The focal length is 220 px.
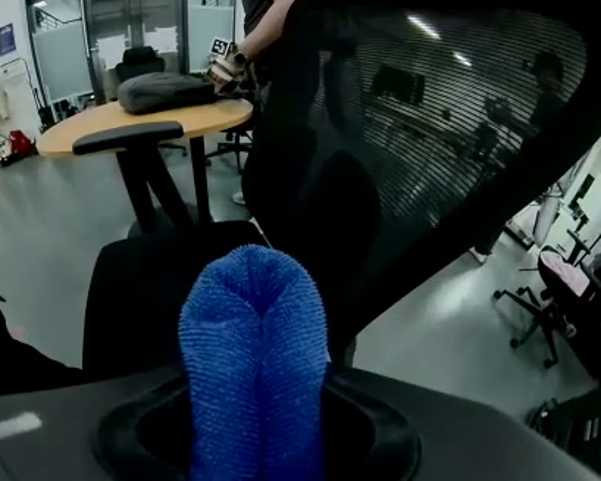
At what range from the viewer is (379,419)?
0.051 metres

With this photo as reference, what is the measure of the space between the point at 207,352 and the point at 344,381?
4.8 cm

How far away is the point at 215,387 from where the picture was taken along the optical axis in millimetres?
60

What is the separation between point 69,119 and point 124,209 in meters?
0.870

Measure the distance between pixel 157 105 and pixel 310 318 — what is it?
3.320 ft

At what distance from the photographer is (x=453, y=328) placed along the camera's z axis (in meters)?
1.130

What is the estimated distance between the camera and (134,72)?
5.115ft

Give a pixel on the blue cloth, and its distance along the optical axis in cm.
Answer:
(256, 368), 6.9 cm

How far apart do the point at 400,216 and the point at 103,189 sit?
7.626 feet

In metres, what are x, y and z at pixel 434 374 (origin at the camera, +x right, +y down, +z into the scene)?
(0.677, 0.639, 0.933)

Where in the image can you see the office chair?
(459, 100)

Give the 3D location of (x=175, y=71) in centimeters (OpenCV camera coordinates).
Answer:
(-203.7, -299.2, 292.2)

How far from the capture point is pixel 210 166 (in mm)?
1982

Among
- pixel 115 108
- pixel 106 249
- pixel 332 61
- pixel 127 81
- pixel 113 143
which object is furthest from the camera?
pixel 115 108

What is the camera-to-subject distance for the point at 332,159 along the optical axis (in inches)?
11.67

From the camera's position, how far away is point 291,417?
63 millimetres

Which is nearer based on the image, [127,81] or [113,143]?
[113,143]

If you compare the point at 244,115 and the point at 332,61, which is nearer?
the point at 332,61

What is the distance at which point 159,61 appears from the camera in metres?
1.656
